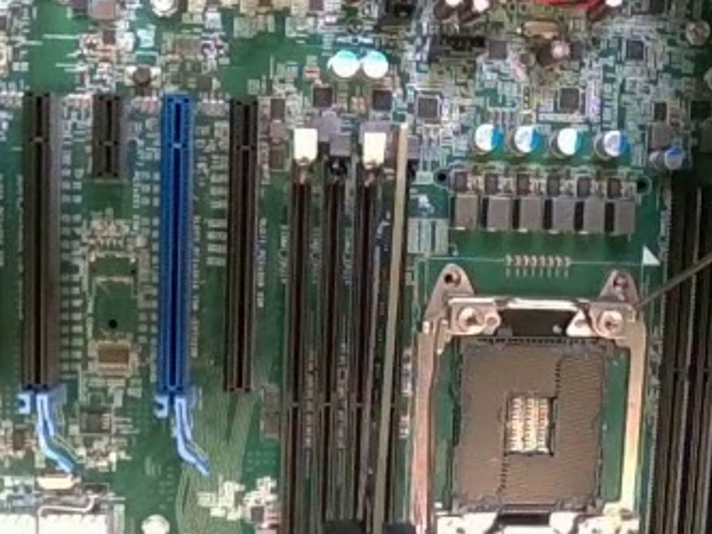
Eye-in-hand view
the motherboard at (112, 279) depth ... 263 mm
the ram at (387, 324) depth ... 273 mm
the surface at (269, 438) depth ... 271 mm
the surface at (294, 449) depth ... 270 mm
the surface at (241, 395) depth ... 270 mm
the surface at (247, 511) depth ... 271 mm
